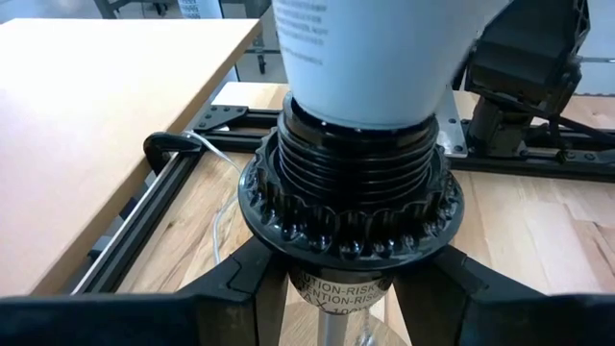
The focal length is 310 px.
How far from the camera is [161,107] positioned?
0.497 m

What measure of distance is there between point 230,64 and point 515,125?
512 mm

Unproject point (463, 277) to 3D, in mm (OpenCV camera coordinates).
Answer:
(32, 21, 64)

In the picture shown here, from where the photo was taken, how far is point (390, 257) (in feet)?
0.217

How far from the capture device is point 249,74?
89.42 inches

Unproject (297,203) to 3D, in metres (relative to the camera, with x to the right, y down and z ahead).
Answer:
(-0.003, 0.006, 0.070)

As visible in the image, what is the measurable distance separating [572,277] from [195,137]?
1.396 ft

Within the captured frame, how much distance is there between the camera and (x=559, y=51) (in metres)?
0.251

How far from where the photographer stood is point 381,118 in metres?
0.061

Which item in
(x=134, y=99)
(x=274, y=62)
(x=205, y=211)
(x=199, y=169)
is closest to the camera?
(x=205, y=211)

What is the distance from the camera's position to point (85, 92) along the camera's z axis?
54.9cm

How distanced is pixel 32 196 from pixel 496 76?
0.533m

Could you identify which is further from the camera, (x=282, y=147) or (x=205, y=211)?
(x=205, y=211)

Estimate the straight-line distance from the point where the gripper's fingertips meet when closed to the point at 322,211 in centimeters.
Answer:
4.4

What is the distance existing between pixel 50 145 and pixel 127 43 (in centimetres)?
35.9

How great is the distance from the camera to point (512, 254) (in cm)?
28.7

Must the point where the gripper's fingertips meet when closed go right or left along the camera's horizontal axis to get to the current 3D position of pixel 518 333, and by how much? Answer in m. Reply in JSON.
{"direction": "right", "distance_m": 0.021}

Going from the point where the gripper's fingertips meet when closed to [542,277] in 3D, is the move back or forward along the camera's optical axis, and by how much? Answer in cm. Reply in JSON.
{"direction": "forward", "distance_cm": 16.1}

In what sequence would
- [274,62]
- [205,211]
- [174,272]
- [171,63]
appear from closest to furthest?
[174,272] < [205,211] < [171,63] < [274,62]

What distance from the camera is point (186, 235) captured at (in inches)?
12.80

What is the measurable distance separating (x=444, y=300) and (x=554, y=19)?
11.52 inches

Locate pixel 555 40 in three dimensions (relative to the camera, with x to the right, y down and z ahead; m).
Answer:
(0.200, -0.110, 0.251)

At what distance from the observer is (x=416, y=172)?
0.226ft

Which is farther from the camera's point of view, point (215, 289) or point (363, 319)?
point (363, 319)

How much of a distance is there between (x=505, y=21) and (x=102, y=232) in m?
0.462

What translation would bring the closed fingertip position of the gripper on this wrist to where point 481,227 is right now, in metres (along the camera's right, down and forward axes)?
(0.162, 0.032, 0.200)

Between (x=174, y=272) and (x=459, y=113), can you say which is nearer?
(x=174, y=272)
